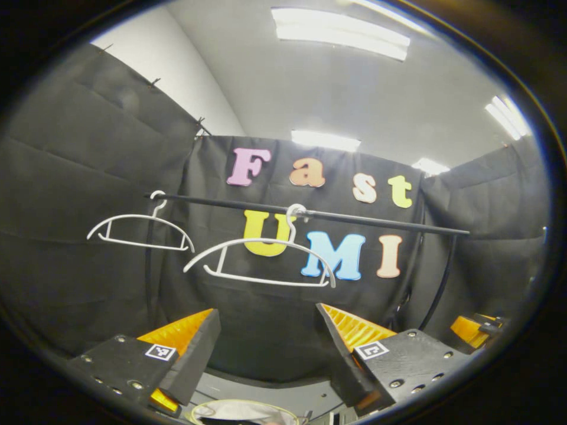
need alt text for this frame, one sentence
Fisheye view of a two-jaw gripper facing white hangers on a black rail, with colorful letters on a dark curtain behind.

Of the black rail at (312, 213) and point (214, 117), which one is farther from the camera? Answer in a sentence.
In terms of distance to the camera, between point (214, 117) and the black rail at (312, 213) the larger belongs to point (214, 117).

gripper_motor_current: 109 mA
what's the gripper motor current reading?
109 mA

What's the distance to point (305, 162) from the camera position, in millimetres? Tell me briefly.
Point (305, 162) lies at roughly 1143 mm from the camera.

If you measured straight from the black rail at (312, 213) to point (262, 75) with a ruler, what would you get, in millimetres? Answer in a sentence.
A straight line from the black rail at (312, 213) to point (262, 75) would be 2594 mm long.

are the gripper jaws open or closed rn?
The gripper jaws are open, with a wide gap between them.

Compute the depth of point (220, 219) in camera coordinates. (Unit: millimetres) Tell me briefly.
The camera is separated from point (220, 219) by 1067 mm.

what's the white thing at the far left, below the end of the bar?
a white clothes hanger

